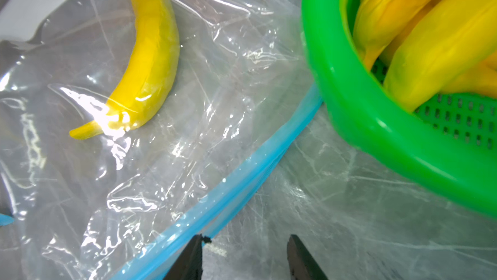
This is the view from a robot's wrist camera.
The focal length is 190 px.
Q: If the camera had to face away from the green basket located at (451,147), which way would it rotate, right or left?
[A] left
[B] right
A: [A]
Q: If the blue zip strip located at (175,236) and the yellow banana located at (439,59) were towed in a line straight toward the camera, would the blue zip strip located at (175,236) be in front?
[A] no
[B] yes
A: [A]
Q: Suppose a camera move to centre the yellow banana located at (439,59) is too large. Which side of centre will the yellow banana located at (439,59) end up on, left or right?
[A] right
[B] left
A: [B]
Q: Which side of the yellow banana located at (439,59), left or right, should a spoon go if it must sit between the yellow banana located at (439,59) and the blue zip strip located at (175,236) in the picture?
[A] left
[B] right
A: [A]
